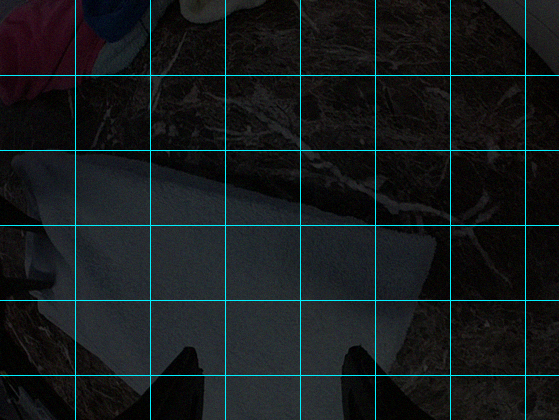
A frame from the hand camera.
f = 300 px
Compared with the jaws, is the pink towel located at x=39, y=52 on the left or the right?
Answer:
Left
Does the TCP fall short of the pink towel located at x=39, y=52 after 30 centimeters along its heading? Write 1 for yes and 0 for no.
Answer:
0
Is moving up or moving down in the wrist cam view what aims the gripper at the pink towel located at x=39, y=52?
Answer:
Up
